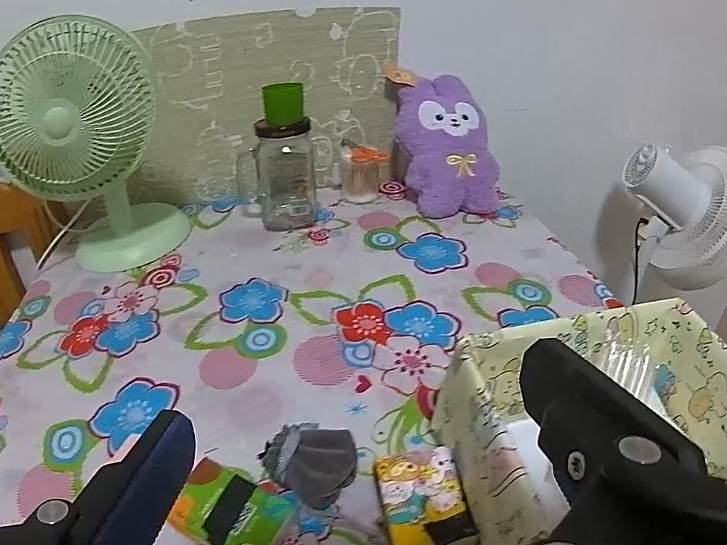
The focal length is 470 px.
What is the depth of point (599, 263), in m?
0.954
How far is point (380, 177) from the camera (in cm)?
73.7
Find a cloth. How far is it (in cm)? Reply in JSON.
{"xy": [289, 286], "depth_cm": 49.7}
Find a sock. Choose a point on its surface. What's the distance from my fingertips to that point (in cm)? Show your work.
Where the fingertips would meet: pixel (370, 407), depth ≈ 13.1 cm
Sock: pixel (318, 458), depth ≈ 27.9 cm
Forward = object depth - fingertip depth = 27.9 - 13.1 = 14.8 cm
Right of the fingertips ≈ -3.3 cm
Down from the fingertips ≈ 7.4 cm
Total distance = √(forward² + right² + down²) = √(14.8² + (-3.3)² + 7.4²) = 16.9 cm
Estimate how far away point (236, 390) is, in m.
0.370
